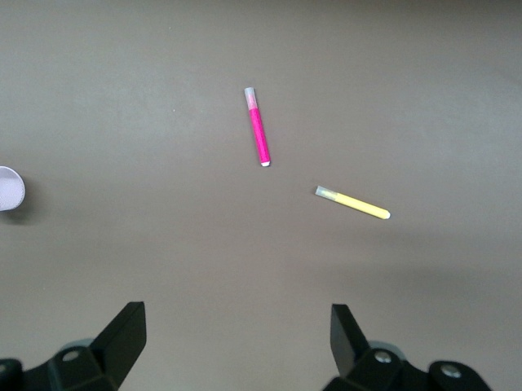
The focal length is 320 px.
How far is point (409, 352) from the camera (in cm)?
57.6
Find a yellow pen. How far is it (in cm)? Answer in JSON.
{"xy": [325, 193], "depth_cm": 54.3}
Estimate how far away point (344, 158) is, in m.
0.539
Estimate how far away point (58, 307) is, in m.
0.612
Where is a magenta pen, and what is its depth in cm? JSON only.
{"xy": [263, 152], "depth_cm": 53.5}
